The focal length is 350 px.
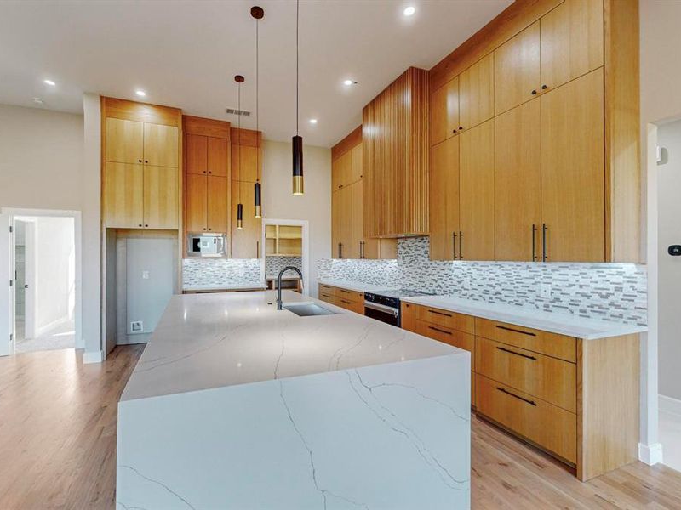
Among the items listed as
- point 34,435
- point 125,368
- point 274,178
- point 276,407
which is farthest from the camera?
point 274,178

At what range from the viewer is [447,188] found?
3.57 m

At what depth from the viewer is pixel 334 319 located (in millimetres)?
2412

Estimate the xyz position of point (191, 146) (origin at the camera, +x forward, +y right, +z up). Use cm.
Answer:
(525, -223, 163)

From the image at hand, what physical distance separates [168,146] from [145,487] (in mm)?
4744

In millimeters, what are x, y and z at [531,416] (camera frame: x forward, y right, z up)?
(2365, 1328, -1119)

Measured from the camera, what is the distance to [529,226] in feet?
8.74

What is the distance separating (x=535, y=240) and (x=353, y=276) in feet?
12.4

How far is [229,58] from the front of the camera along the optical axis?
363cm

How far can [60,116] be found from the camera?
5.07 m

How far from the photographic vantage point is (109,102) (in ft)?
15.1

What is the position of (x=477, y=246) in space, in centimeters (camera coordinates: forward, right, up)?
(317, 127, 8)

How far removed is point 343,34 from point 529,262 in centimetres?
262

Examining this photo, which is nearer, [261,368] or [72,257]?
[261,368]

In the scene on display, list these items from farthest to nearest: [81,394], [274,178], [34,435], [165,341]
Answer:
1. [274,178]
2. [81,394]
3. [34,435]
4. [165,341]

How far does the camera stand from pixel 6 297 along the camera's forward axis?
489cm

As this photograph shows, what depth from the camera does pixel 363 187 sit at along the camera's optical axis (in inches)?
200

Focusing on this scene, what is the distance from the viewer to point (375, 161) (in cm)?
456

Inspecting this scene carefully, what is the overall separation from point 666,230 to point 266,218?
17.1 feet

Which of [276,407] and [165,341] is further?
[165,341]

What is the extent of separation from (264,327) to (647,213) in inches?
100

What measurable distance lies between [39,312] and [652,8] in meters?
8.79
